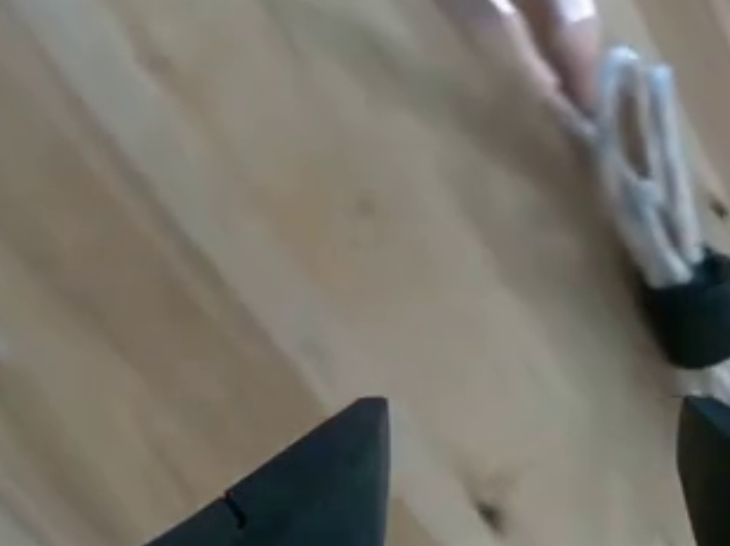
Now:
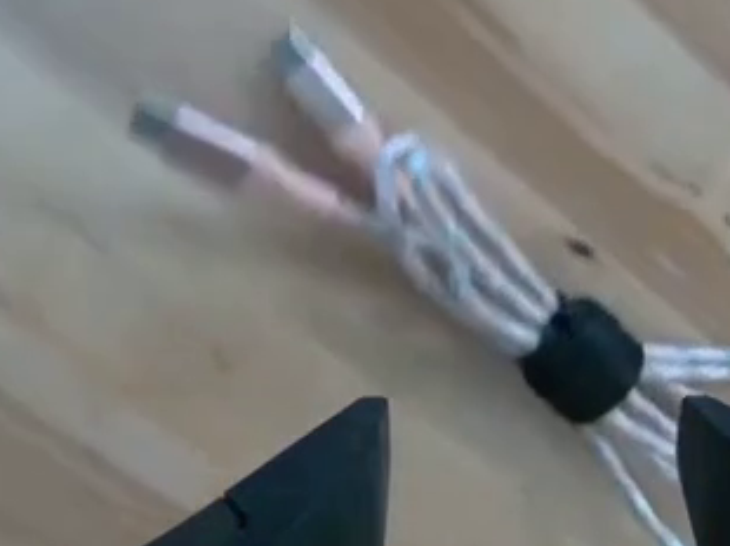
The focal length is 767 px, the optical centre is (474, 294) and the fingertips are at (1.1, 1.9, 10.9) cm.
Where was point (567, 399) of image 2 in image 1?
[684, 341]
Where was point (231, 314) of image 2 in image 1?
[395, 164]
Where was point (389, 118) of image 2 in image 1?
[607, 24]
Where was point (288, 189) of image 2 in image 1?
[523, 55]
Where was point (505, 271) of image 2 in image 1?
[675, 207]
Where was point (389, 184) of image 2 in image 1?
[608, 88]
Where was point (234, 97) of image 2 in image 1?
out of view
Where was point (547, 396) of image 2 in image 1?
[661, 334]
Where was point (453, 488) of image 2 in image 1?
[534, 399]
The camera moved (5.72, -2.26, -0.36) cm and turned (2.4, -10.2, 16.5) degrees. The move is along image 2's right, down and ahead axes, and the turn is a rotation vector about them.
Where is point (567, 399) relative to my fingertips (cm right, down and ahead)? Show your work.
Same point in image 1: (684, 341)
Lens distortion: small
Corrected for the turn = (684, 341) rotated by (-2.4, 10.2, -16.5) degrees = (849, 291)
Parallax in x = 849 - 567 = 282 px
Pixels from centre = 849 - 474 = 375 px
Depth = (focal length * move right - pixels from centre * move ahead) / parallax = (767 * 5.72 - 375 * (-0.36)) / 282 = (4387.24 - (-135)) / 282 = 4522.24 / 282 = 16.0 cm
Right of the camera = (x - centre x) * depth / focal length = (567 - 474) * 16.0 / 767 = 1.9 cm
Down from the camera = (y - centre y) * depth / focal length = (399 - 294) * 16.0 / 767 = 2.2 cm
Offset = (right, down, depth) - fingertips = (1.9, 2.2, 16.0) - (1.1, 1.9, 10.9) = (0.8, 0.3, 5.1) cm
Would closing now pinch that exact spot? no
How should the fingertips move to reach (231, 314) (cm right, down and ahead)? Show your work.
Same point in image 1: (395, 164)
Lens distortion: small
Corrected for the turn = (395, 164) rotated by (-2.4, 10.2, -16.5) degrees = (501, 205)
Parallax in x = 501 - 231 = 270 px
Pixels from centre = 501 - 474 = 27 px
Depth = (focal length * move right - pixels from centre * move ahead) / parallax = (767 * 5.72 - 27 * (-0.36)) / 270 = (4387.24 - (-9.72)) / 270 = 4396.96 / 270 = 16.3 cm
Right of the camera = (x - centre x) * depth / focal length = (231 - 474) * 16.3 / 767 = -5.2 cm
Down from the camera = (y - centre y) * depth / focal length = (314 - 294) * 16.3 / 767 = 0.4 cm
Offset = (right, down, depth) - fingertips = (-5.2, 0.4, 16.3) - (1.1, 1.9, 10.9) = (-6.3, -1.5, 5.4) cm
Would closing now pinch that exact spot? no
